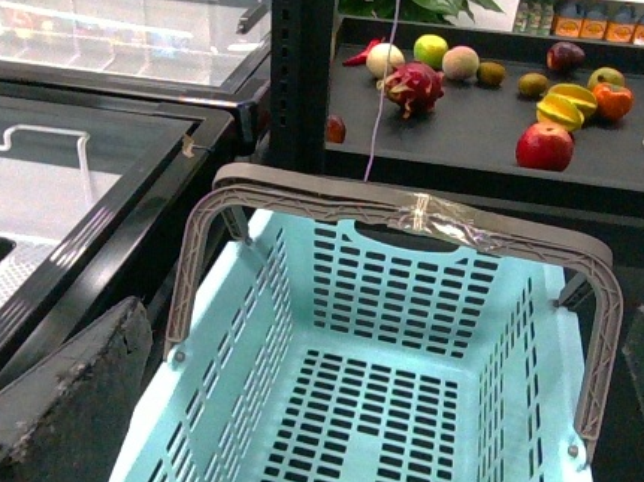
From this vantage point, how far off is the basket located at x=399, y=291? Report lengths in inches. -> 26
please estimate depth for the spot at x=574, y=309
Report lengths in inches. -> 19
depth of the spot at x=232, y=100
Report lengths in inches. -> 34
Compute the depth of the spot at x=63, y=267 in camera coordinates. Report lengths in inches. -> 21
